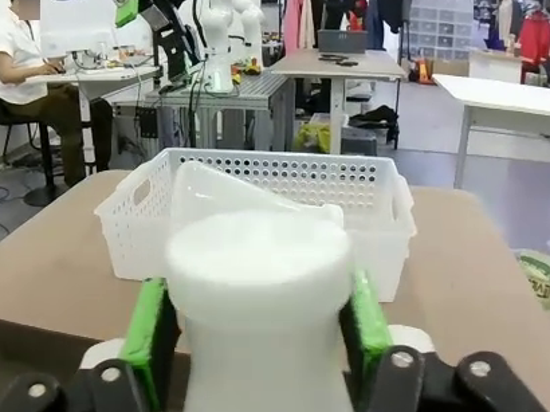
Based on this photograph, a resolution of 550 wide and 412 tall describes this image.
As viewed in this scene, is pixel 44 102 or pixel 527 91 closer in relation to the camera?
pixel 527 91

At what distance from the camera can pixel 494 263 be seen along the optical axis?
492mm

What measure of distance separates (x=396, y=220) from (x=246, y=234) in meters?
0.374

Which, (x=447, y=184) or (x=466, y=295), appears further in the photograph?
(x=447, y=184)

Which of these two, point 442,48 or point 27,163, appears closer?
point 27,163

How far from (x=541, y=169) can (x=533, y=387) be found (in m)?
3.817

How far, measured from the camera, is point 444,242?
1.766ft

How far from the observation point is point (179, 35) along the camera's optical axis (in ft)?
1.699

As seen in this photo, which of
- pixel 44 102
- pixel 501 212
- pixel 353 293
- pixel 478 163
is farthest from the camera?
pixel 478 163

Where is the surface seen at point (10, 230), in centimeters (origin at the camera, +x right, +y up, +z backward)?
(-146.1, -14.5, -242.4)

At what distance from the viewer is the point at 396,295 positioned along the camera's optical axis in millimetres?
437

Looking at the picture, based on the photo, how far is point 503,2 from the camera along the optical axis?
16.270 feet

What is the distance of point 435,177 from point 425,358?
3.473 meters

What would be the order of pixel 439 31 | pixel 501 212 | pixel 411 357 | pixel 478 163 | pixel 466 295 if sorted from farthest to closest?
pixel 439 31 > pixel 478 163 > pixel 501 212 > pixel 466 295 > pixel 411 357

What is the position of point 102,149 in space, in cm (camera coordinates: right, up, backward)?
(-92.7, 30.0, -250.4)

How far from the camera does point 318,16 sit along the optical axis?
315.9 centimetres

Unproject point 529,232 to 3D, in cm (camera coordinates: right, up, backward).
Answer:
(144.3, -16.2, -251.3)

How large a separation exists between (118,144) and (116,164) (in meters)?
0.138

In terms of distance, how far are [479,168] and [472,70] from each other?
5.712 ft

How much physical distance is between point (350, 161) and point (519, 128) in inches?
44.36

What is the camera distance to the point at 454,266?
0.486 meters

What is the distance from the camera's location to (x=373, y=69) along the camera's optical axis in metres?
2.135

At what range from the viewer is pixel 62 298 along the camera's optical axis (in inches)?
16.59
